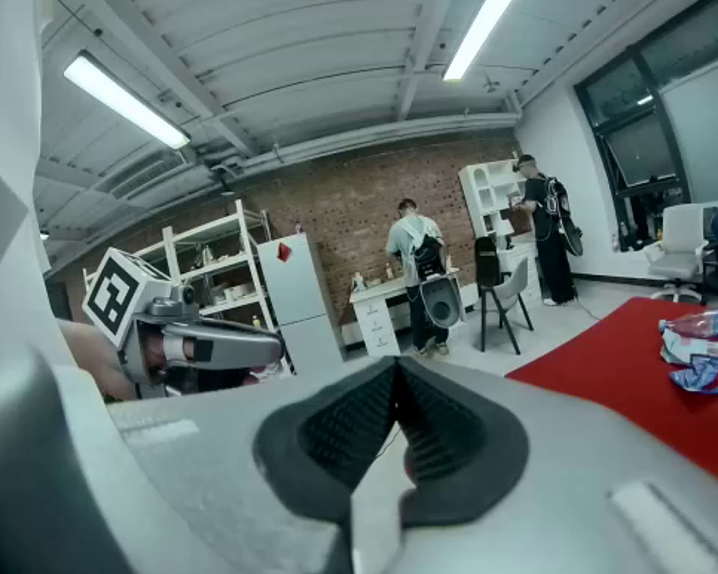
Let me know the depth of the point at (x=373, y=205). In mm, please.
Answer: 2721 millimetres
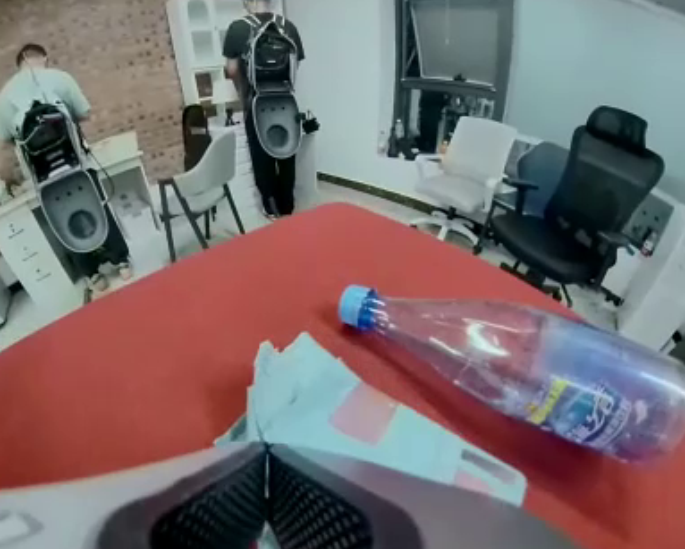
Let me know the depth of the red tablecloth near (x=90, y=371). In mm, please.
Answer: 156 millimetres
